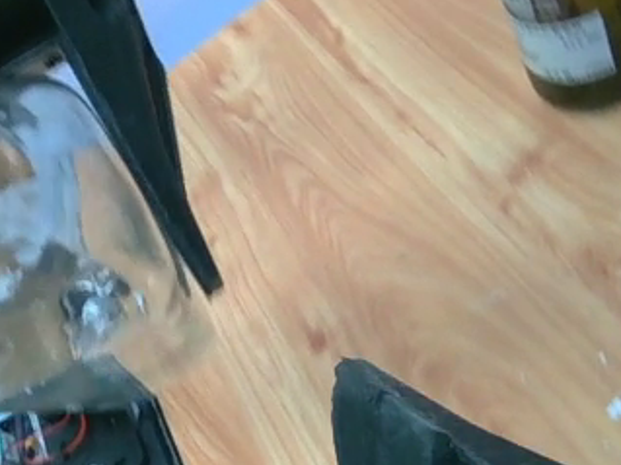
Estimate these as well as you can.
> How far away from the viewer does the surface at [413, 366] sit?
514 mm
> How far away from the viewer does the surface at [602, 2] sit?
496 mm
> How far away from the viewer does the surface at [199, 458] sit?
533 mm
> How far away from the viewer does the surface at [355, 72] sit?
672 mm
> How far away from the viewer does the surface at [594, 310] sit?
493 mm
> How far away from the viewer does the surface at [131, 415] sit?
566 mm
